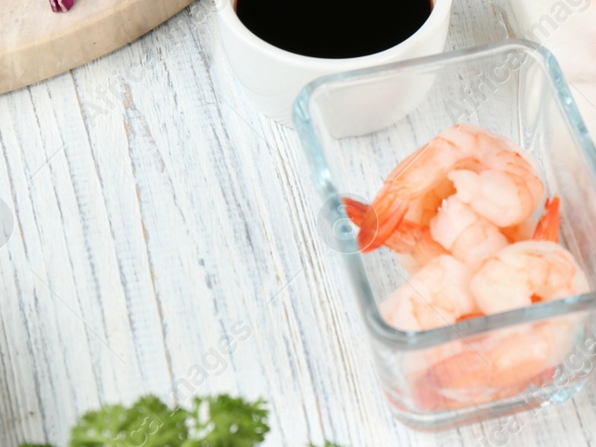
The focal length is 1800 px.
1. Compute the depth of the shrimp at (439, 184) in camera coordinates.
20.1 in
